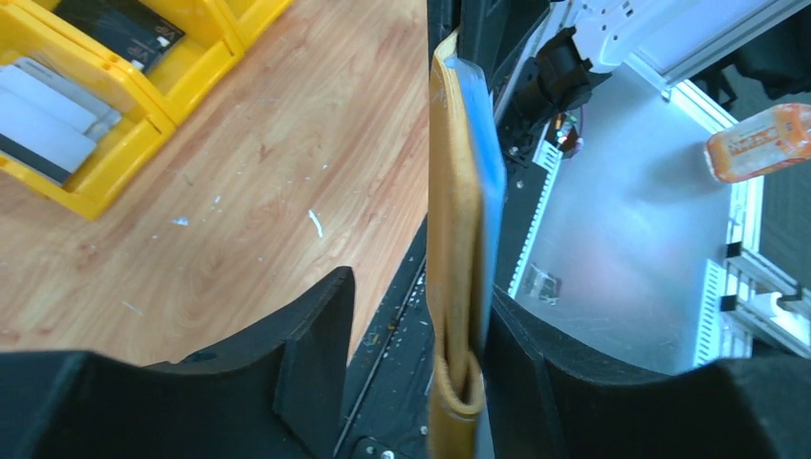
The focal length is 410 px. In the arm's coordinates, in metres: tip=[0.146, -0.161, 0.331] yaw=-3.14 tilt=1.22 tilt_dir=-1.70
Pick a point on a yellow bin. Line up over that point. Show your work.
Yellow bin: pixel (32, 40)
Going straight down, the gripper lands at: (410, 285)
Error right in the image ≈ -0.273 m
Error up in the image ≈ 0.241 m
Image right, in the arm's axes = (cos(yaw), sin(yaw)) = (cos(-3.14), sin(-3.14)) = (-1.000, -0.002)
Image up, in the arm's axes = (-sin(yaw), cos(yaw)) = (0.002, -1.000)
Move = error right × image right + error up × image up = -0.273 × (-1.000, -0.002) + 0.241 × (0.002, -1.000) = (0.273, -0.240) m
Goal = tip + move = (0.146, -0.161) + (0.273, -0.240) = (0.419, -0.401) m
Length of the move = √(0.273² + (-0.240)²) = 0.363 m
Lined up before the move (within 0.02 m)? 0.363 ≥ 0.02, so no
